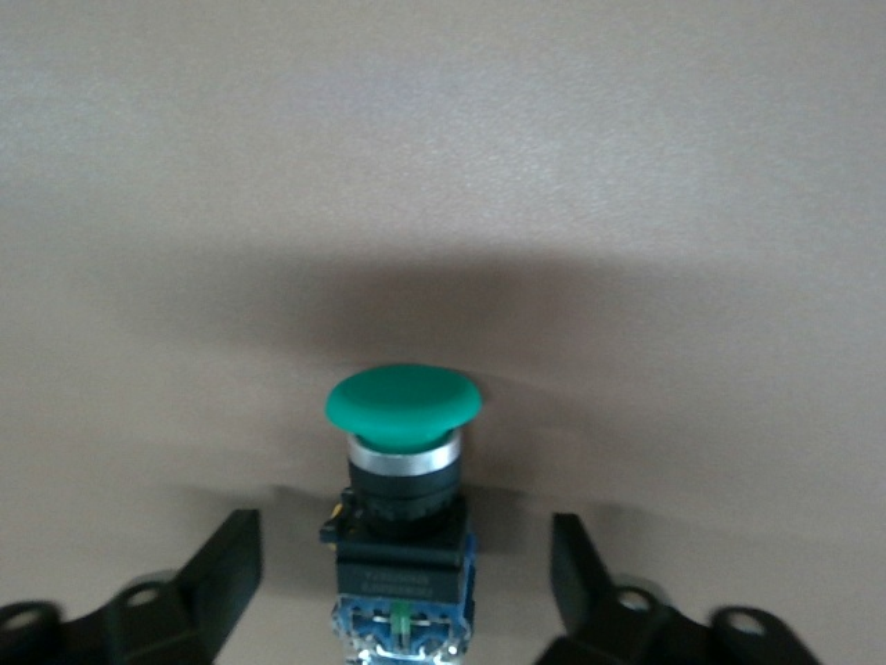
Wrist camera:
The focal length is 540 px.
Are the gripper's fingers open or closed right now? Open, spread apart.
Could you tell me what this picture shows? A green mushroom-shaped push button with a silver collar and a black and blue base sits between two black gripper fingers over a plain beige-grey surface.
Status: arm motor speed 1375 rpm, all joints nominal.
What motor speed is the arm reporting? The arm motor speed is 1375 rpm.
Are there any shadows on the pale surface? Yes, there are.
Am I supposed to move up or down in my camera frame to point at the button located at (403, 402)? Up.
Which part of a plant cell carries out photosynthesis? The chloroplast.
